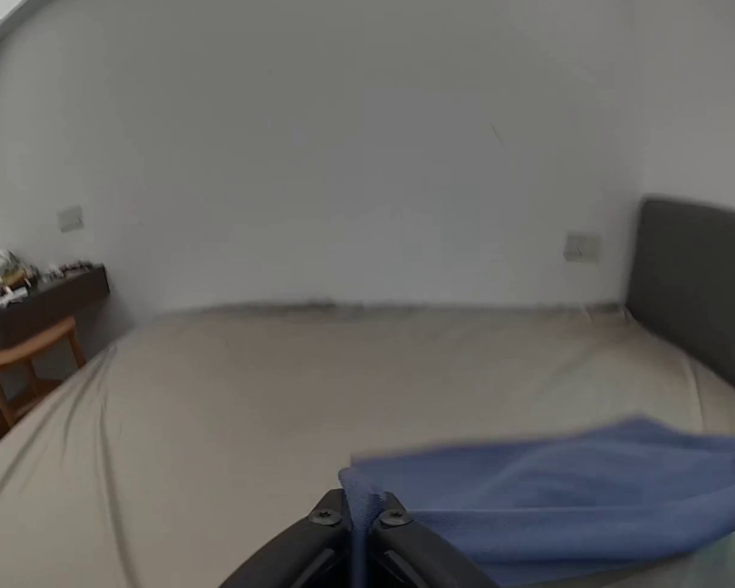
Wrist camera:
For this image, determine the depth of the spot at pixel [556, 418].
594 mm
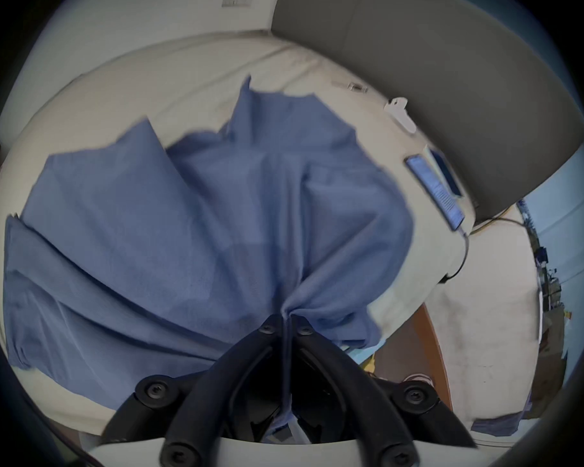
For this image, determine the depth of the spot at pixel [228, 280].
139 mm
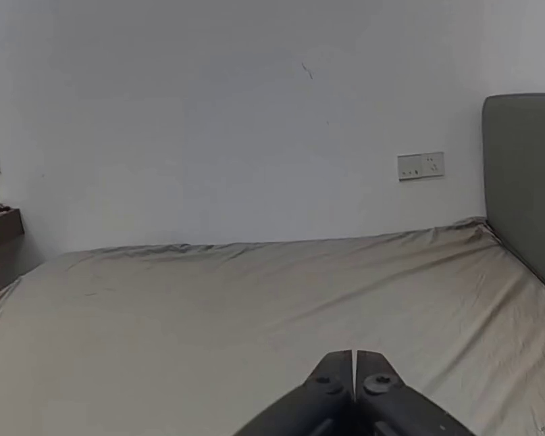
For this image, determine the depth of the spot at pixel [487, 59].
1162 mm
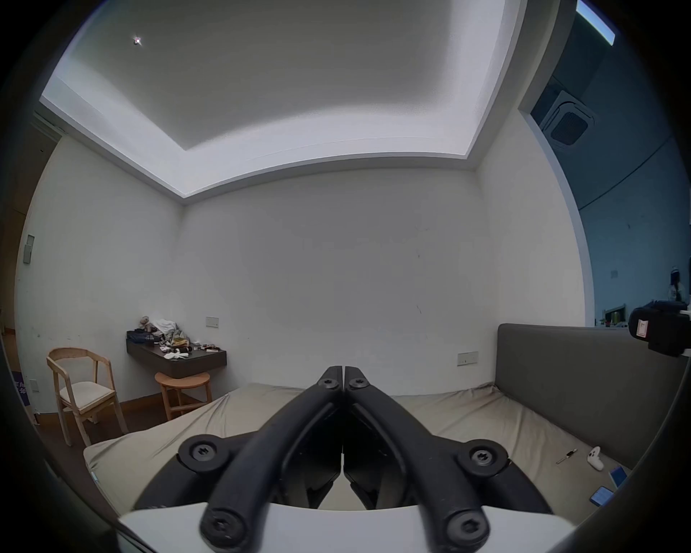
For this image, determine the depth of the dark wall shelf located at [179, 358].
1102 mm
